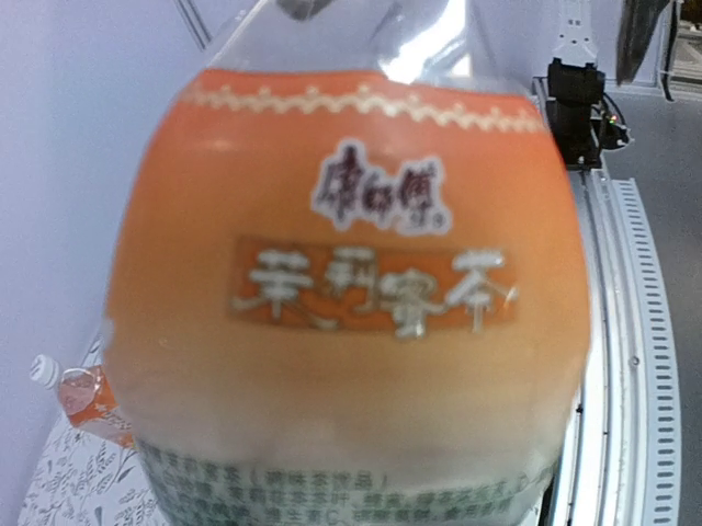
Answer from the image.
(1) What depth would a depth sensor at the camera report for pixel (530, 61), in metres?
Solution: 0.643 m
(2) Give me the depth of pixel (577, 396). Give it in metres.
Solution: 0.298 m
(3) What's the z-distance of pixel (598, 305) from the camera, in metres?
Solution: 0.345 m
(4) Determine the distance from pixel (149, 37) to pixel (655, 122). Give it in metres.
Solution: 1.022 m
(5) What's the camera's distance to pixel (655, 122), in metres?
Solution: 0.482 m
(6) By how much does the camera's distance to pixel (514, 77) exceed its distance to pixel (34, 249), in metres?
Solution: 0.209 m
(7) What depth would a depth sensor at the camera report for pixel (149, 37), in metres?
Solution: 0.639 m
